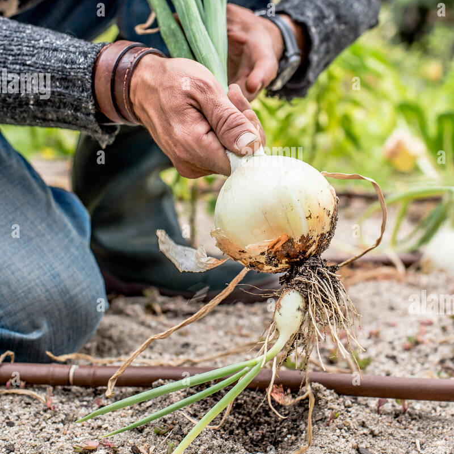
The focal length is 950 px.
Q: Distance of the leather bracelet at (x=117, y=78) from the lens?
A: Approximately 80.0 cm.
